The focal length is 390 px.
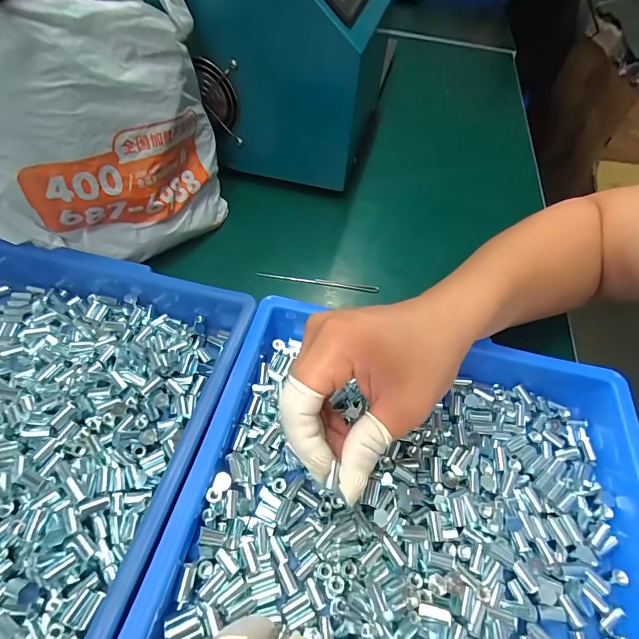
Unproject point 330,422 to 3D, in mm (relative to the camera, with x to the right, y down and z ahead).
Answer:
(7, 67, 256)

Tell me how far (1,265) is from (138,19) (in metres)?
0.25

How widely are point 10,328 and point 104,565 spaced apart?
212mm

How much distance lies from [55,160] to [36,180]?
0.02 meters

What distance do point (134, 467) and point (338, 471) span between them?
14.3 centimetres

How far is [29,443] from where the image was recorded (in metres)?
0.26

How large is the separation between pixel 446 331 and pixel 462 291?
6.1cm

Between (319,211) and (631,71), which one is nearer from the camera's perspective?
(319,211)

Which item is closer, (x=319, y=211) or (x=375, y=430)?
(x=375, y=430)

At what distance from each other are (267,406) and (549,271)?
0.783 feet

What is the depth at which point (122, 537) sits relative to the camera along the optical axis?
236mm

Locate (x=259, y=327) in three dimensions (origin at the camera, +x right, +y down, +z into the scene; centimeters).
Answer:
(-5.0, 0.6, 32.4)

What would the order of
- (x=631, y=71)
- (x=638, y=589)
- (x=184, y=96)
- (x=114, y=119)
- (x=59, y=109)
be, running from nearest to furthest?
(x=638, y=589)
(x=59, y=109)
(x=114, y=119)
(x=184, y=96)
(x=631, y=71)

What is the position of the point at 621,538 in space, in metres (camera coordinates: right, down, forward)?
(0.195, 0.141, 0.253)

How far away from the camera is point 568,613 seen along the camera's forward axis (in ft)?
0.76

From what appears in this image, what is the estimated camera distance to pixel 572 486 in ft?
0.91

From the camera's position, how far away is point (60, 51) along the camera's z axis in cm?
25.4

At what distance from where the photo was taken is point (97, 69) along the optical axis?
0.28m

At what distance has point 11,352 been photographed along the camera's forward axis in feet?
1.01

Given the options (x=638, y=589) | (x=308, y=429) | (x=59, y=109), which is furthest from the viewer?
(x=59, y=109)

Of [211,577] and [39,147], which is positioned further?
[39,147]

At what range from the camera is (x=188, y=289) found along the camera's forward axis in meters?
0.33

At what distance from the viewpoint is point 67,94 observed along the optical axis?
0.27 m
